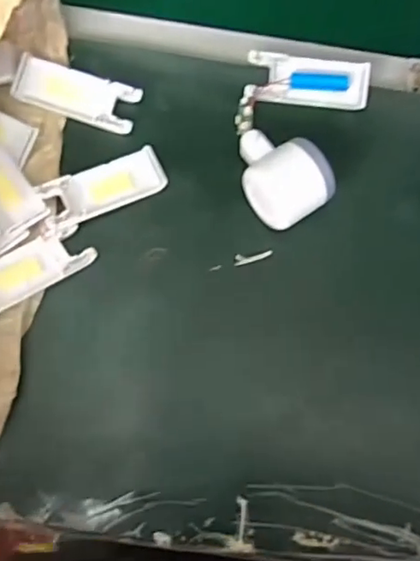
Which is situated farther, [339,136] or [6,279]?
[339,136]

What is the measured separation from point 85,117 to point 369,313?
11.55 inches

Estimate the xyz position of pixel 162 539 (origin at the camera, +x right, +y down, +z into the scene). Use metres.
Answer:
(-0.036, 0.196, 0.417)

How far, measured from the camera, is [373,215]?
48.0 centimetres

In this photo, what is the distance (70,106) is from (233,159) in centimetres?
14.6

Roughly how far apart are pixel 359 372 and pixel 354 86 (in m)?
0.25

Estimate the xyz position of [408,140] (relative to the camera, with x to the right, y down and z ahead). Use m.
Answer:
(0.175, -0.124, 0.495)

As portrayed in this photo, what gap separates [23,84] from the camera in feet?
1.52

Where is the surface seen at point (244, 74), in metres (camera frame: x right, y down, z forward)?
(0.030, -0.182, 0.492)

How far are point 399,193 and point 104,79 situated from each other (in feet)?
0.90

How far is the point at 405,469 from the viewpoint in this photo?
0.45 metres

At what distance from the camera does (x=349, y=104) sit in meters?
0.49

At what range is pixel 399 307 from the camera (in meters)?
0.46

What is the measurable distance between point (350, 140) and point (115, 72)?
216 millimetres

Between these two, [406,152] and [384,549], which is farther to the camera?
[406,152]

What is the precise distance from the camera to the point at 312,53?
19.93 inches

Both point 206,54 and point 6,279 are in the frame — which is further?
point 206,54

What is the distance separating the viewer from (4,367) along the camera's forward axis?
419mm

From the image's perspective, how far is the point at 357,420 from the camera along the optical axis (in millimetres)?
467

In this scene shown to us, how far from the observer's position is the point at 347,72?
19.37 inches

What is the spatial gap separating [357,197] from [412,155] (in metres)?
0.07
